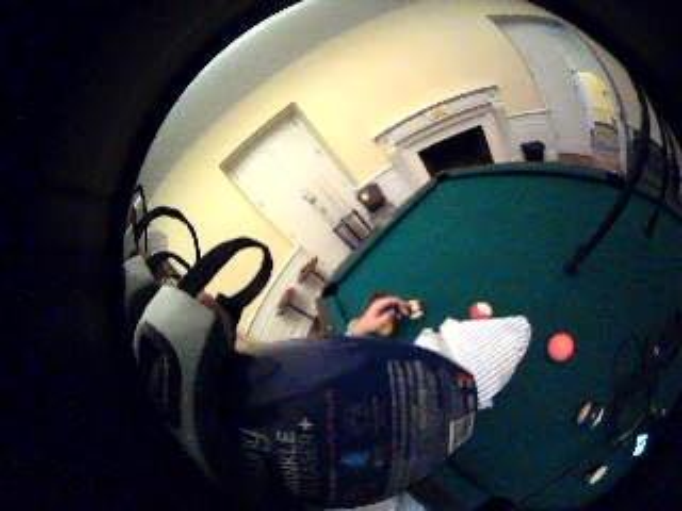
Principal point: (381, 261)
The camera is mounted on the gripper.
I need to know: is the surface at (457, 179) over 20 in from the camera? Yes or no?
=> yes
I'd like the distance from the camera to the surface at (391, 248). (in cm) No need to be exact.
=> 89 cm
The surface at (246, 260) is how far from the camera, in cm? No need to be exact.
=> 161 cm
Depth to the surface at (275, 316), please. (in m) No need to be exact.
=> 1.92 m
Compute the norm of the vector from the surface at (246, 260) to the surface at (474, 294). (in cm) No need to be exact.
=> 228 cm
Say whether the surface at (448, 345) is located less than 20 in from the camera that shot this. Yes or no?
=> yes
